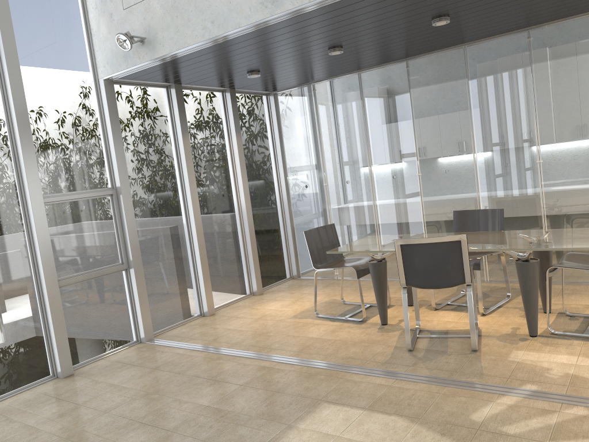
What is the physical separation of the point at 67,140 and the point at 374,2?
304 centimetres

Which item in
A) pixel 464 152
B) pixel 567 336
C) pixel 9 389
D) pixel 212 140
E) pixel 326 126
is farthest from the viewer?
pixel 326 126

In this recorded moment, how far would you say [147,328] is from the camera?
5283mm

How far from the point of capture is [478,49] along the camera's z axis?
5.58 meters

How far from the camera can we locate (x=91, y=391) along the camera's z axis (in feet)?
13.6

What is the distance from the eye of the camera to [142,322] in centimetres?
524

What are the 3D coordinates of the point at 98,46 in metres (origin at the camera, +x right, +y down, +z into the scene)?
(-1.91, -1.70, 4.97)

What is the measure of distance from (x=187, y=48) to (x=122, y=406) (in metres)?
2.89

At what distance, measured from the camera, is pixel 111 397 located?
3.96 meters

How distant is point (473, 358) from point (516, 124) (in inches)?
111

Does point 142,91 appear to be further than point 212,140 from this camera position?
No

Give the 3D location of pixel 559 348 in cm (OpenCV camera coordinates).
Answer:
(197, 95, 379)

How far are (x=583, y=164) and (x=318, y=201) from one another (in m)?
3.21

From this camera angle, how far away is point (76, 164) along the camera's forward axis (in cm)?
486

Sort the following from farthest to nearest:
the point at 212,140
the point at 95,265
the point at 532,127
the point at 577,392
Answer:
the point at 212,140, the point at 532,127, the point at 95,265, the point at 577,392

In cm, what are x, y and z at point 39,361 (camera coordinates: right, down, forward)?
(-224, 123, 448)

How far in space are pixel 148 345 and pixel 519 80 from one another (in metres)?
4.72

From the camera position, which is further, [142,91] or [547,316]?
[142,91]

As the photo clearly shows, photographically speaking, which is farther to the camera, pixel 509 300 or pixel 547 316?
pixel 509 300

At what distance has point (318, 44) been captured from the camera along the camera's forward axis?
4767 millimetres

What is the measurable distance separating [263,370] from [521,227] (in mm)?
3313

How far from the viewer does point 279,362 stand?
13.9 ft

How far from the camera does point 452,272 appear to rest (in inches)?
154
